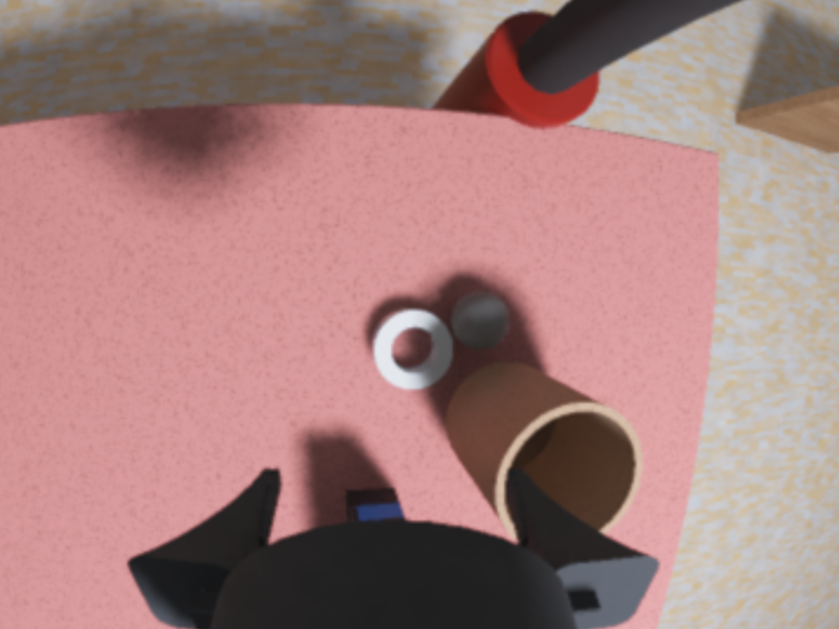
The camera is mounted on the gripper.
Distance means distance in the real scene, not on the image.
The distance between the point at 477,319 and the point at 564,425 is 0.112 m.
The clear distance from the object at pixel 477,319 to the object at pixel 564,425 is 0.017 m.
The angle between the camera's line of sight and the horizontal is 78°.
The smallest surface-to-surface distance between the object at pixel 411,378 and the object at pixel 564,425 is 0.021 m.
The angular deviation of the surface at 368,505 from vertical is 0°.
